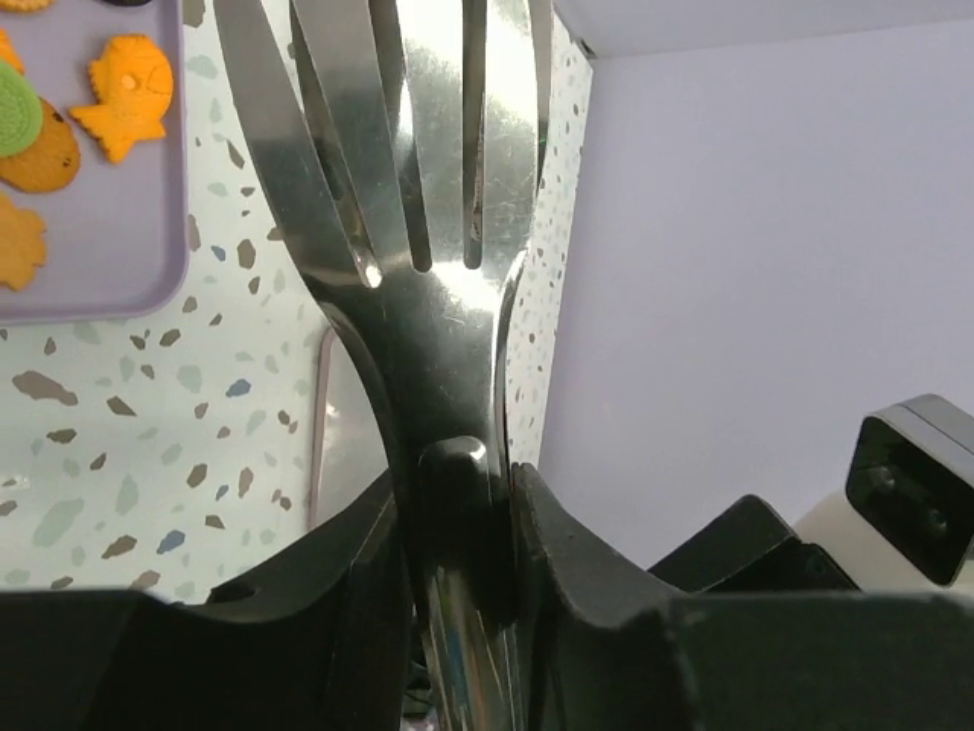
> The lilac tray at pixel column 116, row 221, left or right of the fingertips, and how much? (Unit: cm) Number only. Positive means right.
-18.9
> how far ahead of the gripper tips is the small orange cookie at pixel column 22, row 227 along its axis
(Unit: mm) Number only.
141
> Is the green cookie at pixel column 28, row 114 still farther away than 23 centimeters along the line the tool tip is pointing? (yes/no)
no
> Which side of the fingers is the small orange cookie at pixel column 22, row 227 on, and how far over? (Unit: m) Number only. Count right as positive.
-0.201
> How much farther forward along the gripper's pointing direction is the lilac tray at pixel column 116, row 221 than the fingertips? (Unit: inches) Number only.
7.2
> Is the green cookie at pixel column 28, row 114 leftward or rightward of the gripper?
left
